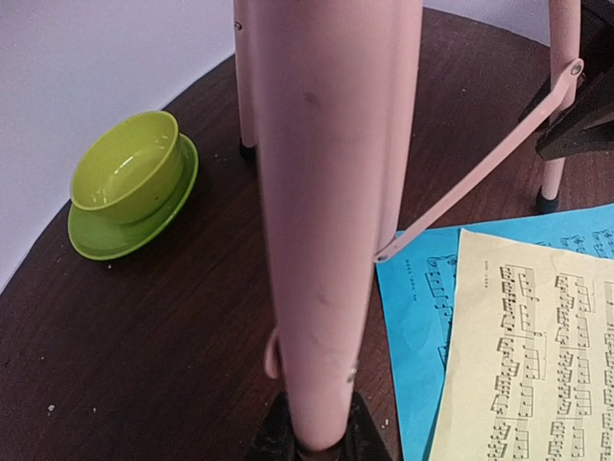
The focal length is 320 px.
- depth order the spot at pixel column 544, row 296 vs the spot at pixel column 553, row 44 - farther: The spot at pixel column 544, row 296.
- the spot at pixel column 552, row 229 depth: 21.4 centimeters.
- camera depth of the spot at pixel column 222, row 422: 17.6 centimeters.
